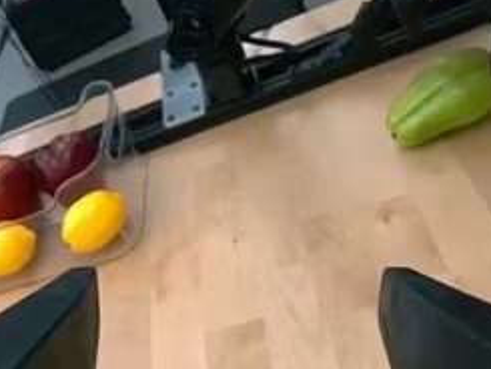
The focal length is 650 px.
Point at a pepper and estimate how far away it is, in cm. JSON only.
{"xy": [451, 97], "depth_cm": 54.2}
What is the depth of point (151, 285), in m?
0.582
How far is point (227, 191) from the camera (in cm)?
63.8
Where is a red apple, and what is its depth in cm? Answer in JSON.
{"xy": [3, 179], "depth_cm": 66.7}
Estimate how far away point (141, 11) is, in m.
3.473
